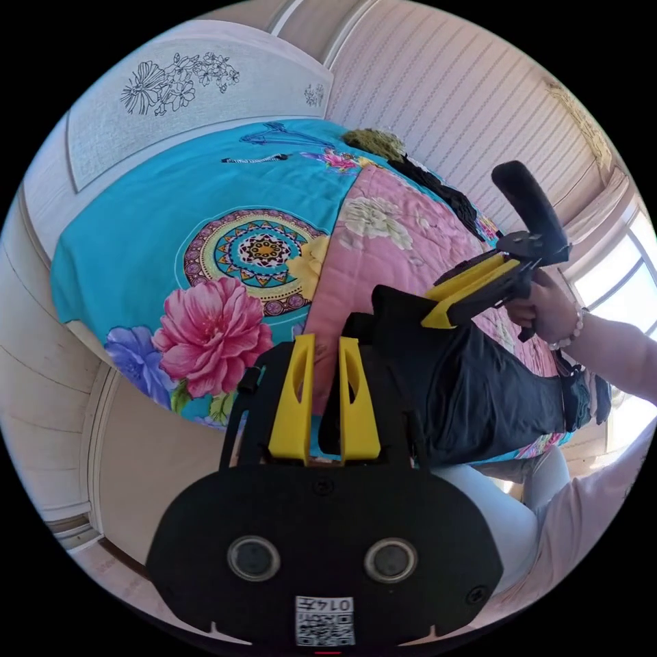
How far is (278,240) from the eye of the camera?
0.938 ft

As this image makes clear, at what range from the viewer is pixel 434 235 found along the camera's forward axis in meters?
0.504

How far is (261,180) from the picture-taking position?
1.182 feet

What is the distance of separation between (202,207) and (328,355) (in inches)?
13.94

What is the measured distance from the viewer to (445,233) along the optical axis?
0.554 m

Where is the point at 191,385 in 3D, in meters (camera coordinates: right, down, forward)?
(-0.166, 0.059, 0.190)

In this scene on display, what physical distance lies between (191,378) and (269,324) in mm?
117

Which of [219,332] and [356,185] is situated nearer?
[219,332]

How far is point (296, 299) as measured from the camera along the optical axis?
9.88 inches

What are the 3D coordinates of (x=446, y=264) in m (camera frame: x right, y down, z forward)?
(0.306, -0.188, 0.441)

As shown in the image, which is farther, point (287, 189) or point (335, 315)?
point (287, 189)

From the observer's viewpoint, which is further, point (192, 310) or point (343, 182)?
point (343, 182)

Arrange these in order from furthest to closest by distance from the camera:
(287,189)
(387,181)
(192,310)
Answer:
(387,181) → (287,189) → (192,310)

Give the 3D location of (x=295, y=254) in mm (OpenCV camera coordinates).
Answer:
(-57, -125, 284)

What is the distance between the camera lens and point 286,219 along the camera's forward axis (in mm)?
317

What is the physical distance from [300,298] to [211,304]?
0.116m

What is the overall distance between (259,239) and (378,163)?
928 millimetres

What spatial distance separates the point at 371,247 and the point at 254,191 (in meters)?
0.281

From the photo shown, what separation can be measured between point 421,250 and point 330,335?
1.140ft

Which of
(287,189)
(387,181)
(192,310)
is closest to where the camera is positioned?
(192,310)

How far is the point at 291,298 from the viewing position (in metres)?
0.250

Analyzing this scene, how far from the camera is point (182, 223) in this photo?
0.770 ft

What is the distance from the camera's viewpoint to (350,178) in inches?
20.89
